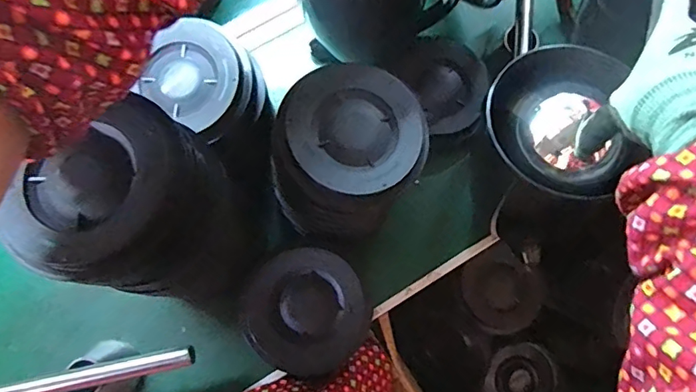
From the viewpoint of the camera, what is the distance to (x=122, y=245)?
29.8cm

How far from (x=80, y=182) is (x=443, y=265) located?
350 mm

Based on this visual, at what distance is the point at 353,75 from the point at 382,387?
318 mm

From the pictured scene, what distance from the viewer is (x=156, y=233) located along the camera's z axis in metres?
0.308

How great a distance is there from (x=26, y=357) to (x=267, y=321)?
10.58 inches

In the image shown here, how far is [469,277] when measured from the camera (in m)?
0.629

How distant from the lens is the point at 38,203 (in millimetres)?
315

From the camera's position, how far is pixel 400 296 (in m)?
0.522

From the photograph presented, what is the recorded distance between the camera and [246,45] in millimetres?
594

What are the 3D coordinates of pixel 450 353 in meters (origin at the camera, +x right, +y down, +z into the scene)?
(0.133, 0.204, 0.628)

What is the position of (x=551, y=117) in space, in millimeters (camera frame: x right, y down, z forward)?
(167, -64, 396)

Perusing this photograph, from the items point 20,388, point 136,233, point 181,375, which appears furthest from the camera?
point 181,375

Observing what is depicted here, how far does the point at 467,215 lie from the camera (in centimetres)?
53.5

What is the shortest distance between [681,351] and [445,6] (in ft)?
1.412

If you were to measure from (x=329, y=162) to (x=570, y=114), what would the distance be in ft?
0.652

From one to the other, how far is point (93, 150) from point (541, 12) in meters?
0.511

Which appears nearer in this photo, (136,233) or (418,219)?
(136,233)

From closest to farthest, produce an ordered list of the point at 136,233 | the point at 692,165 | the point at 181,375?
1. the point at 692,165
2. the point at 136,233
3. the point at 181,375

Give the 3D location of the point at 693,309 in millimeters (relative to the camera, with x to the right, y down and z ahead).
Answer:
(159, 52, 216)

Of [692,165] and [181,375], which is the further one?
[181,375]

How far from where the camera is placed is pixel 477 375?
2.098 feet

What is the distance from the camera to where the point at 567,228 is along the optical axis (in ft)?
1.982

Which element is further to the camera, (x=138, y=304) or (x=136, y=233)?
(x=138, y=304)
